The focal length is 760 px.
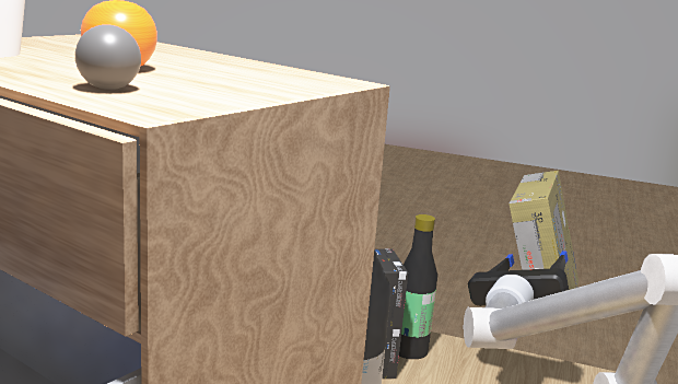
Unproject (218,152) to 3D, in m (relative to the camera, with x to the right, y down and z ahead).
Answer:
(-0.092, -0.030, 0.578)

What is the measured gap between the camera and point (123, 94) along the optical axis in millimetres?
620

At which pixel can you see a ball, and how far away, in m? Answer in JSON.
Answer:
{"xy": [107, 57], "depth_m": 0.603}

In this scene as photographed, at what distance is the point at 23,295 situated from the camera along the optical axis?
0.776 meters

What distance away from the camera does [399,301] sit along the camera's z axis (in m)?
1.119

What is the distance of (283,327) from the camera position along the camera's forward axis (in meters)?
0.704

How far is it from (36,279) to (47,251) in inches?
1.40

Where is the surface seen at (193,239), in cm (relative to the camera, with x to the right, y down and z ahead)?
(-11.1, 3.6, 57.8)

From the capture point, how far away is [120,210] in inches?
20.97

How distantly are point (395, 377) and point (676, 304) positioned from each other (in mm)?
491

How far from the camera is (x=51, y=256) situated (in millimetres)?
599

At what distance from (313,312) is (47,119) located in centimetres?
31.1

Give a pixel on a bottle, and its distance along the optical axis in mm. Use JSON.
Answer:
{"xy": [419, 291], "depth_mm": 1184}

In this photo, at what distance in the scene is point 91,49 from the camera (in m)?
0.602

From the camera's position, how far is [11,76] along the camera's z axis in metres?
0.662
